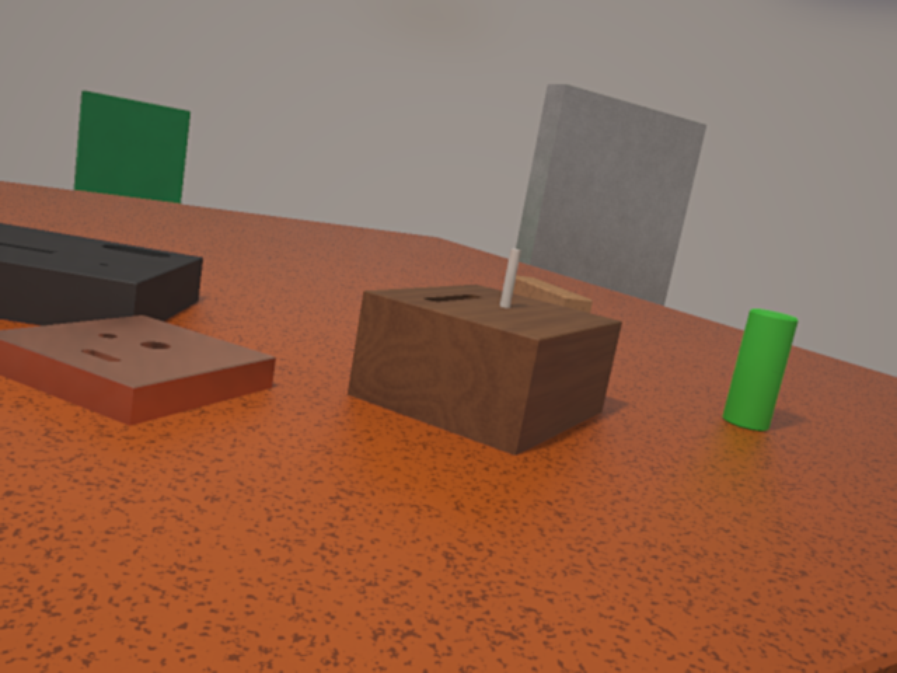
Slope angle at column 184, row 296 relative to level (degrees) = 90
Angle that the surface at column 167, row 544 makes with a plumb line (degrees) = 90
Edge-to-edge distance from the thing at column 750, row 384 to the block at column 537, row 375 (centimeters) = 7.4
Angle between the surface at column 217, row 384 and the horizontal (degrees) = 90
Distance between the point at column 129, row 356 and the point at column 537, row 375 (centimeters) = 15.3
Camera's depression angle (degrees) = 11
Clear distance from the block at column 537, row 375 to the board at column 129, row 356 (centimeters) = 3.2
